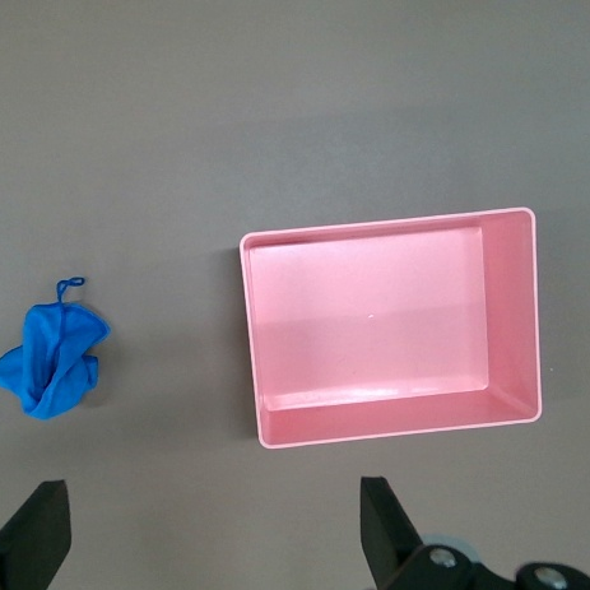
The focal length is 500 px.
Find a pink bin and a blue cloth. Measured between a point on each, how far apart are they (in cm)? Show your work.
Pink bin: pixel (393, 328), depth ≈ 63.2 cm
Blue cloth: pixel (50, 372), depth ≈ 58.6 cm
Difference across the image ≈ 42.5 cm
Depth difference = 63.2 − 58.6 = 4.6 cm
Straight-line distance = √(difference across the image² + depth difference²) = √(42.5² + 4.6²) = 42.7 cm
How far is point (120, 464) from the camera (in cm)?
65.4
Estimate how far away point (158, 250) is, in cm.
62.1
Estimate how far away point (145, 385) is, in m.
0.642
